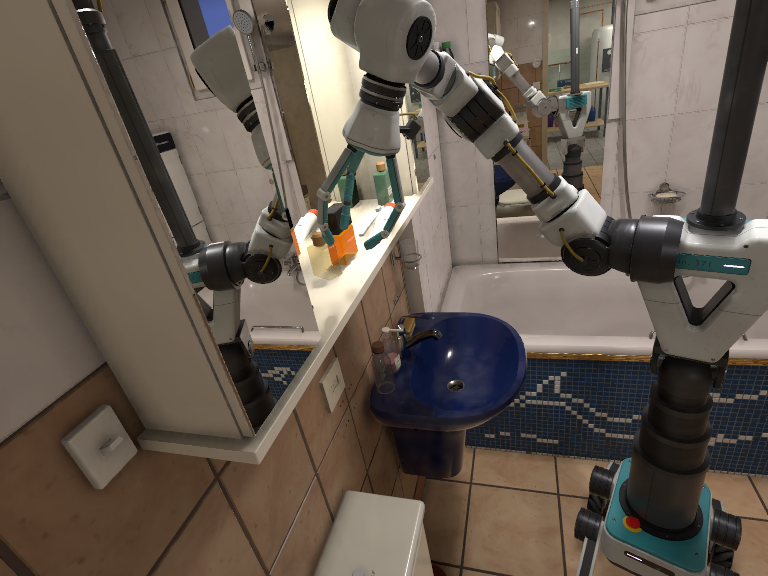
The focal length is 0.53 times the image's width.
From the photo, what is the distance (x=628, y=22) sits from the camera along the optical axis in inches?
63.09

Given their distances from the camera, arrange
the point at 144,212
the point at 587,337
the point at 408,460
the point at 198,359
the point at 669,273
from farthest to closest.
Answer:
the point at 587,337, the point at 408,460, the point at 669,273, the point at 198,359, the point at 144,212

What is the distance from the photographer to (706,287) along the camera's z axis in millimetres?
1919

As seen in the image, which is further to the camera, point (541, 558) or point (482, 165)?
point (482, 165)

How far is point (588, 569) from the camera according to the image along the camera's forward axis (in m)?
1.181

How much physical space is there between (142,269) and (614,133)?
6.490ft

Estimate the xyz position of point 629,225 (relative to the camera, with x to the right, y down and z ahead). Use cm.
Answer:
(48.3, -12.3, 82.9)

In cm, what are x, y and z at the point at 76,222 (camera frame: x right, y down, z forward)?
(-26.1, -5.6, 35.8)

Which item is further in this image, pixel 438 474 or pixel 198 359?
pixel 438 474

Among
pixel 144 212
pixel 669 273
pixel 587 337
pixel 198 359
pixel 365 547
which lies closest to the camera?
pixel 144 212

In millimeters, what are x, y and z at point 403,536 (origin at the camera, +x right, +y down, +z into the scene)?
(41, 526, 891)

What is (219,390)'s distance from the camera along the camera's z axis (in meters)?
0.417

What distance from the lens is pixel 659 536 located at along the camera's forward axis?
1.100 meters

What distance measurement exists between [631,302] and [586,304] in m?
0.198

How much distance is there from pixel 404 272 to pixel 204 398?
1167 millimetres

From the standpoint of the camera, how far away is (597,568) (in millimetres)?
1420

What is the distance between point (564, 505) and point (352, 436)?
1.060 meters

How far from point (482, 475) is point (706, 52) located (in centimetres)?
188.4

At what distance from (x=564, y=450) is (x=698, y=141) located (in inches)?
55.11

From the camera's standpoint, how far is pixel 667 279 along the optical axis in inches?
31.74

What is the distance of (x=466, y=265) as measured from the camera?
227.5 centimetres

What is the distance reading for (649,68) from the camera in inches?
65.51

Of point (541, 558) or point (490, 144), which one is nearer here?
point (490, 144)
